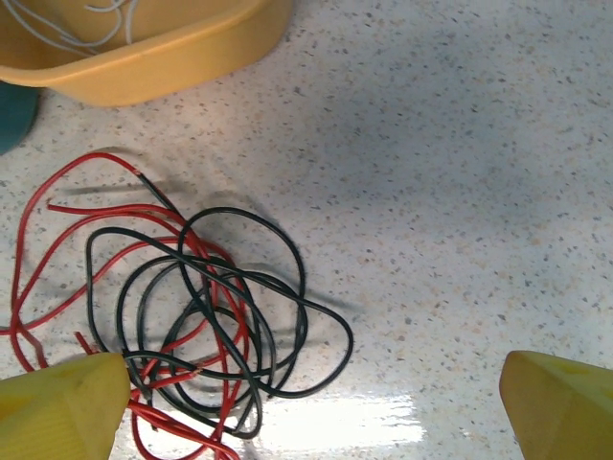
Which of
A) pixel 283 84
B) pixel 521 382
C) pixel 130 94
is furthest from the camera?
pixel 283 84

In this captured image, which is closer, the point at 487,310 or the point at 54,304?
the point at 487,310

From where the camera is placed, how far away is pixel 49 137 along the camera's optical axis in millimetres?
226

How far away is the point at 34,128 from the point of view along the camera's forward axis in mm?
227

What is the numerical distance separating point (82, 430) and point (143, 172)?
17.0cm

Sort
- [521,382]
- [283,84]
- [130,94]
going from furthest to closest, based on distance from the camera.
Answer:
[283,84] → [130,94] → [521,382]

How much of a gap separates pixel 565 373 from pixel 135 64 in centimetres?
18.4

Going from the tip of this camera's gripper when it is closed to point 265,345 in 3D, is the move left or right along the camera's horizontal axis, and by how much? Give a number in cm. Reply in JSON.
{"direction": "left", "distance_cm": 2.5}

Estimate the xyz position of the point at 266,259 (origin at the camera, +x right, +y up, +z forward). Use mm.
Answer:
(-23, -14, 213)

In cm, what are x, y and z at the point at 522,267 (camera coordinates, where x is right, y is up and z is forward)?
(11.6, -1.8, 20.2)

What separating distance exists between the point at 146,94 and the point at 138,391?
0.537 feet

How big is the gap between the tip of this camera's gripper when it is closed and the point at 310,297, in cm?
11.8

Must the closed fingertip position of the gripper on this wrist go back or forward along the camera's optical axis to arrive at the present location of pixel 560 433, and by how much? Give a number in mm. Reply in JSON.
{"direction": "back", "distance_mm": 20}

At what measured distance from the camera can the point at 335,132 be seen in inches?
8.34

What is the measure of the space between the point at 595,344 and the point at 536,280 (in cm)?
4.5

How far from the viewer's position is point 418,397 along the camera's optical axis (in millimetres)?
205

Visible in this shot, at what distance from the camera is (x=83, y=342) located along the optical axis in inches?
8.40

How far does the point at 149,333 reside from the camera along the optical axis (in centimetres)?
21.8

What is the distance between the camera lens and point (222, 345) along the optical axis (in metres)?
0.203

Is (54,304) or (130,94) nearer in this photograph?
(130,94)

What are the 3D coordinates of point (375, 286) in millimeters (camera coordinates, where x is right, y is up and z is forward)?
(38, -29, 208)

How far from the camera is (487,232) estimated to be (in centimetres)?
20.4

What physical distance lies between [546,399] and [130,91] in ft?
0.685

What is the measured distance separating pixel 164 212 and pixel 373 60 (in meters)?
0.145

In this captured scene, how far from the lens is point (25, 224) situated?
8.85 inches

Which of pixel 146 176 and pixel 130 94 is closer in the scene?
pixel 130 94

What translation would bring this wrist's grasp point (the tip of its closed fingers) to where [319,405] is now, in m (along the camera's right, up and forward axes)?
(0.005, -0.062, 0.116)
